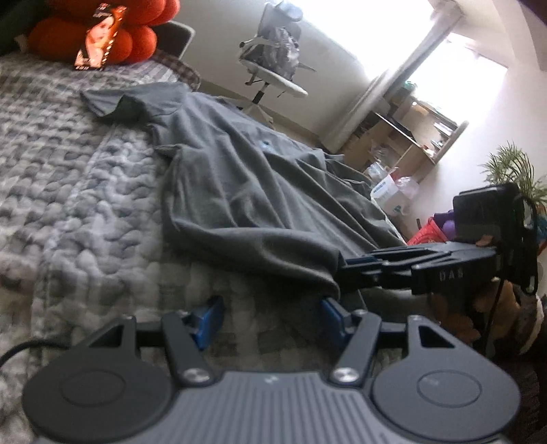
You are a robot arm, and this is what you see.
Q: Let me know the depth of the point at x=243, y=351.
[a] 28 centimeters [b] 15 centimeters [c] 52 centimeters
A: b
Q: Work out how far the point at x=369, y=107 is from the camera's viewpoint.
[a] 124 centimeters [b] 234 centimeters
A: b
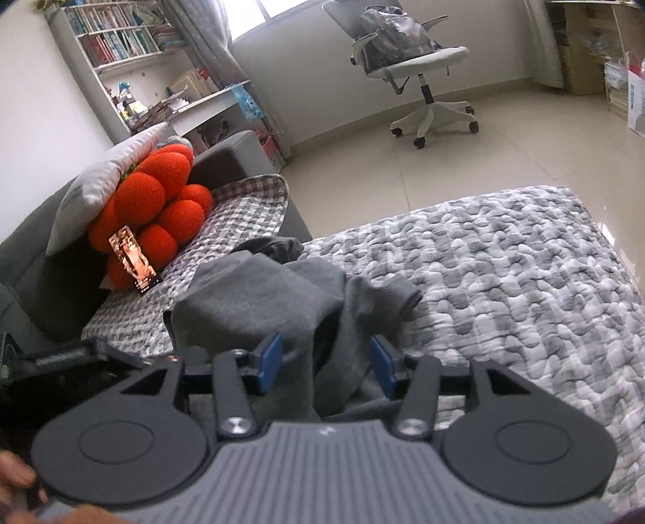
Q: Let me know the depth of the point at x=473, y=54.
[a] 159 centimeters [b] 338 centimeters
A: a
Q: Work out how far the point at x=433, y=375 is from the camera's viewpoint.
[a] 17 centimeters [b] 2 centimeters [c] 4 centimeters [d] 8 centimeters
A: d
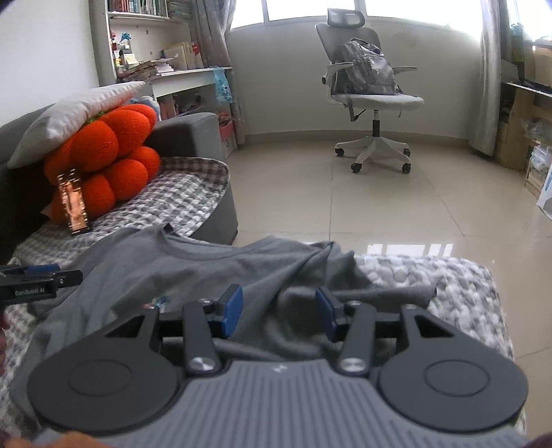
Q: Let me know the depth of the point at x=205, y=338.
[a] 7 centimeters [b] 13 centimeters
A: a
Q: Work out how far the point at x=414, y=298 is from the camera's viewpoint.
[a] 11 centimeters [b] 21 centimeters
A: b
